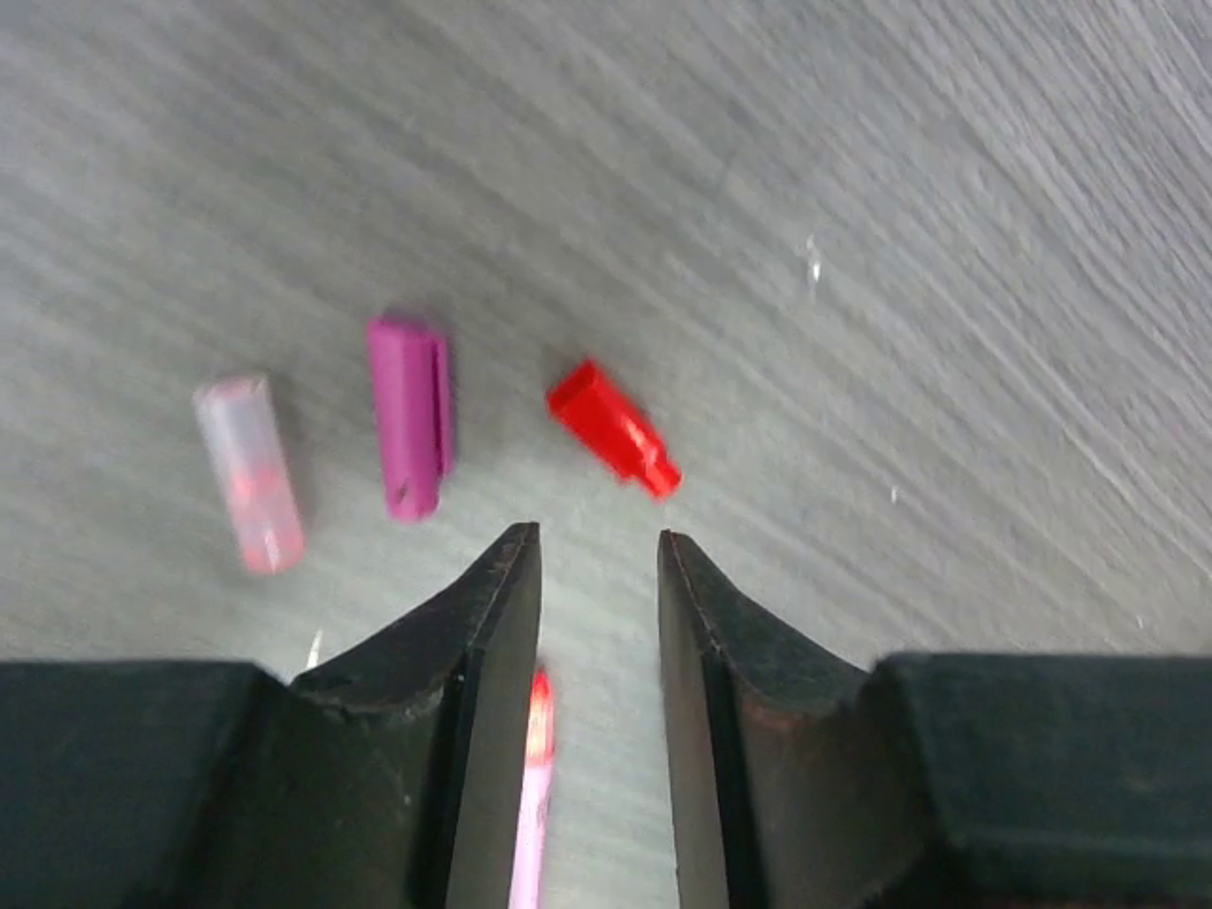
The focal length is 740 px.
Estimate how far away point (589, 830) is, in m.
0.22
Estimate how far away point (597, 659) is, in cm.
19.5
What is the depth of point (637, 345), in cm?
15.9
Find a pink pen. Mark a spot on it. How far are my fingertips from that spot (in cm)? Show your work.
Where the fingertips would meet: pixel (595, 541), depth: about 14.9 cm
Pink pen: pixel (409, 374), depth: about 14.1 cm
Forward = object depth - fingertip depth = 14.1 - 14.9 = -0.8 cm
Right of the fingertips: about -3.5 cm
Down from the fingertips: about -3.3 cm
Total distance = sqrt(forward^2 + right^2 + down^2) = sqrt((-0.8)^2 + (-3.5)^2 + (-3.3)^2) = 4.9 cm
